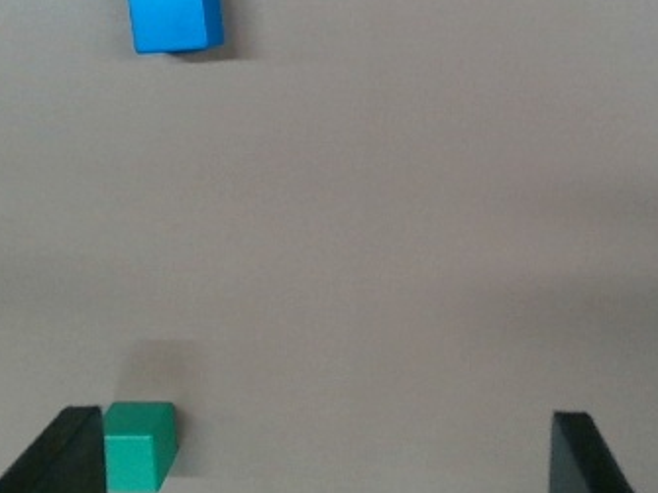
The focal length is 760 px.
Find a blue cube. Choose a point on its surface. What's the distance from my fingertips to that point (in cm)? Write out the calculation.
Where the fingertips would meet: at (335, 431), depth ≈ 16.4 cm
Blue cube: at (171, 12), depth ≈ 48.8 cm
Ahead = object depth − fingertip depth = 48.8 − 16.4 = 32.4 cm
Right of the fingertips ≈ -12.7 cm
Down from the fingertips ≈ -15.1 cm
Total distance = √(ahead² + right² + down²) = √(32.4² + (-12.7)² + (-15.1)²) = 37.9 cm
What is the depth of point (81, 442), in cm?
13.9
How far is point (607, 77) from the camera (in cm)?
54.6
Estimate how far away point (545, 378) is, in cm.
59.1
